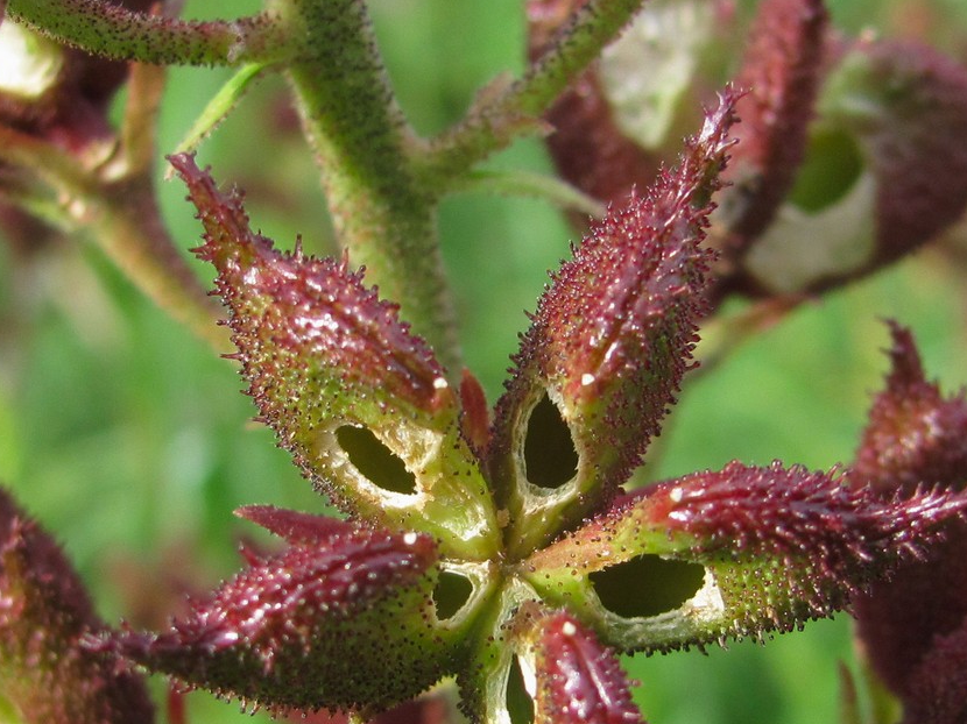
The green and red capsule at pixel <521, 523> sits 2.6 inches from the camera.
